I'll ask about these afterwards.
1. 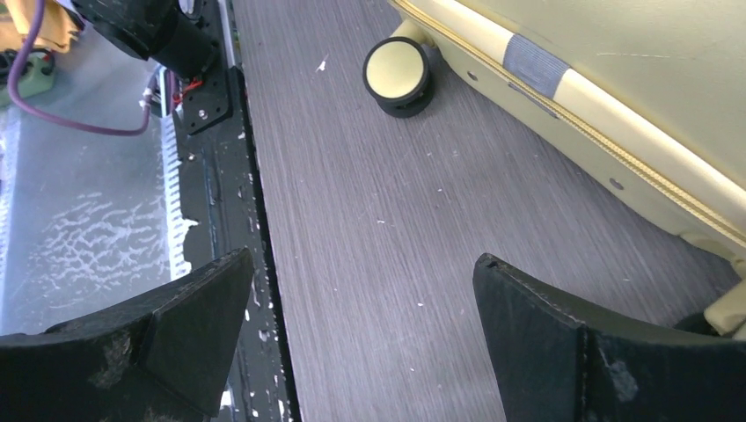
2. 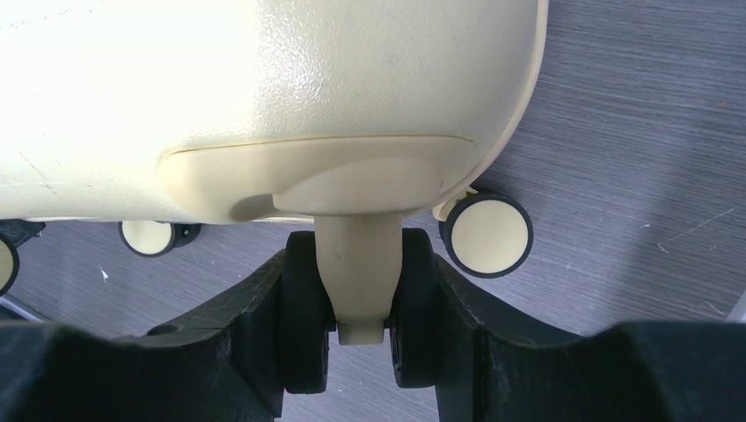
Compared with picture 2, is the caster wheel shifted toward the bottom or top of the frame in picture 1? top
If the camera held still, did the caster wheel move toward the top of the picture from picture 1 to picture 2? no
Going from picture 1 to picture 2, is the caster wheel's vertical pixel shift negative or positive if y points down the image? positive
